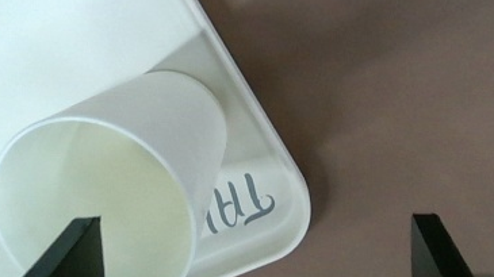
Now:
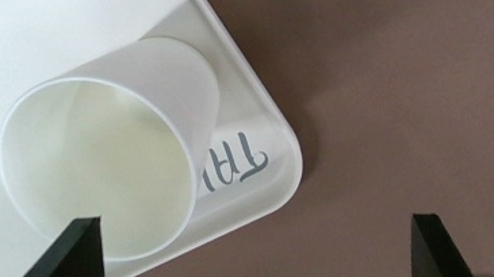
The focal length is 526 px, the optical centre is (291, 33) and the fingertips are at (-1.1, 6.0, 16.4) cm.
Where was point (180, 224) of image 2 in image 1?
out of view
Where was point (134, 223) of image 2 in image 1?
[132, 270]
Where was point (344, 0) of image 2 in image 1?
[359, 38]
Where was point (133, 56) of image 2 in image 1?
[138, 92]
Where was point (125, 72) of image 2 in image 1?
[127, 111]
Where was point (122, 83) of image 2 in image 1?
[123, 125]
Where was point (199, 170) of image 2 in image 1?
[201, 220]
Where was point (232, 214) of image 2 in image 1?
[235, 258]
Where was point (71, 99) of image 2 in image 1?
[70, 136]
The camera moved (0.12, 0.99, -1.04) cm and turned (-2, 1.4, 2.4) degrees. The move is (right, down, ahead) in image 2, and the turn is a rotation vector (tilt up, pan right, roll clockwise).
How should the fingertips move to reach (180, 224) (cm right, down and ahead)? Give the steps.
Same point in image 1: out of view, so can't triangulate
Depth by eye ≈ 20.2 cm
Right of the camera = (x − centre x) × depth ÷ focal length = (180 − 291) × 20.2 ÷ 526 = -4.3 cm
Down from the camera = (y − centre y) × depth ÷ focal length = (224 − 33) × 20.2 ÷ 526 = 7.3 cm
From the fingertips = (right, down, depth) − fingertips = (-4.3, 7.3, 20.2) − (-1.1, 6.0, 16.4) = (-3.2, 1.3, 3.8) cm
Would the fingertips close on that exact spot? no
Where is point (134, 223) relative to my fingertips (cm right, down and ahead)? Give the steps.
Same point in image 1: (132, 270)
Lens distortion: small
Without the rotation = (132, 270) rotated by (2, -1.4, -2.4) degrees = (130, 257)
Shift in y = 257 − 223 = 34 px
Pixels from centre = 257 − 33 = 224 px
Depth = (focal length × move down − pixels from centre × move ahead) ÷ shift = (526 × 0.99 − 224 × (-1.04)) ÷ 34 = (520.74 − (-232.96)) ÷ 34 = 753.7 ÷ 34 = 22.2 cm
Right of the camera = (x − centre x) × depth ÷ focal length = (134 − 291) × 22.2 ÷ 526 = -6.6 cm
Down from the camera = (y − centre y) × depth ÷ focal length = (223 − 33) × 22.2 ÷ 526 = 8.0 cm
From the fingertips = (right, down, depth) − fingertips = (-6.6, 8.0, 22.2) − (-1.1, 6.0, 16.4) = (-5.5, 2.0, 5.8) cm
Would the fingertips close on that exact spot? no
